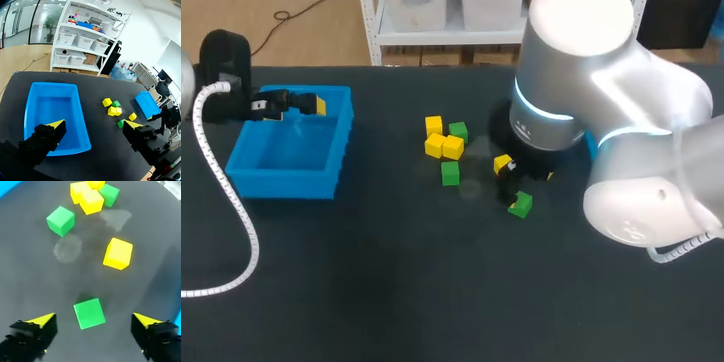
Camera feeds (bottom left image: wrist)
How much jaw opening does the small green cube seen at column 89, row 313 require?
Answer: around 2.9 cm
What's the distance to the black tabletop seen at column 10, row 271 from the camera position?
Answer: around 14.9 cm
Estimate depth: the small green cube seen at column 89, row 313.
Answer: around 12.4 cm
